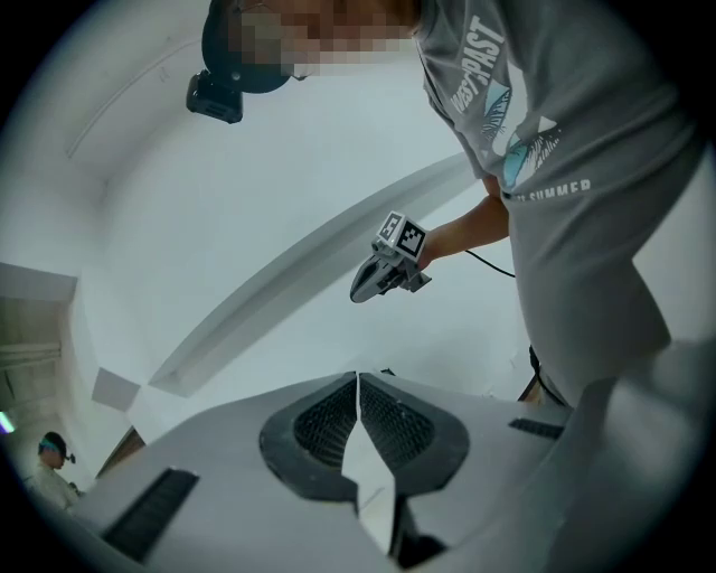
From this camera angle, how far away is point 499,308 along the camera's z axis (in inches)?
27.50

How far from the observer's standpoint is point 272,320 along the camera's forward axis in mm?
582

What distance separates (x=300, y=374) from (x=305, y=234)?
499 millimetres

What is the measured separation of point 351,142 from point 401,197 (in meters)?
0.303

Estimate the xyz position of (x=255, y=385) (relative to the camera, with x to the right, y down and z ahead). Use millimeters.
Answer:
(-405, 386, 553)

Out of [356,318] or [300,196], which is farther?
[356,318]

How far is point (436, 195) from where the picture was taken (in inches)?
27.28

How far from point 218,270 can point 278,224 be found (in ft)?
0.775

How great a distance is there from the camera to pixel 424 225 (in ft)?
2.199

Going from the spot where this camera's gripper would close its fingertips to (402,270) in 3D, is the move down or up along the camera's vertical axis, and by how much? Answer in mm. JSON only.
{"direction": "up", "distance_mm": 89}

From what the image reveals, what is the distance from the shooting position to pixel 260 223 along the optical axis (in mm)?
464

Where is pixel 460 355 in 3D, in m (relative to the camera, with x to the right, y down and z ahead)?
(0.453, 0.299, 0.654)

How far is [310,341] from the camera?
0.592m

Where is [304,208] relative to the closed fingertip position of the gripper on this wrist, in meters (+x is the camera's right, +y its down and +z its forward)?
(-0.174, -0.301, 0.374)

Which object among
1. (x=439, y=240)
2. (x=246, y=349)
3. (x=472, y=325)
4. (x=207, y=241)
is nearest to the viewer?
(x=439, y=240)

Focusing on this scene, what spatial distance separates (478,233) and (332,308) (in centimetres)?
50.1

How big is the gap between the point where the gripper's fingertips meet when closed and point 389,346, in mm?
551

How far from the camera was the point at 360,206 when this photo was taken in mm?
545

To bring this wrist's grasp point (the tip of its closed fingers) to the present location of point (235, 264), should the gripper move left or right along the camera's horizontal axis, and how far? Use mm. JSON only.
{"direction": "left", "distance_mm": 379}

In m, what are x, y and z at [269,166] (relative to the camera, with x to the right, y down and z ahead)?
(-0.318, -0.436, 0.485)

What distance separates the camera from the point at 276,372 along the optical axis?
569 mm

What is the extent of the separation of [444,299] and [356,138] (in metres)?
0.755

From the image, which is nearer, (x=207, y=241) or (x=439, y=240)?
(x=439, y=240)

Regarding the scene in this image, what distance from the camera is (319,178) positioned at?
1.648 feet

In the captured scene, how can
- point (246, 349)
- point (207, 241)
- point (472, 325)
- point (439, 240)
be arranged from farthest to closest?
point (472, 325), point (246, 349), point (207, 241), point (439, 240)

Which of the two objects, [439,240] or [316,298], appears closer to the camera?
[439,240]

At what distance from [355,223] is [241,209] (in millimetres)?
411
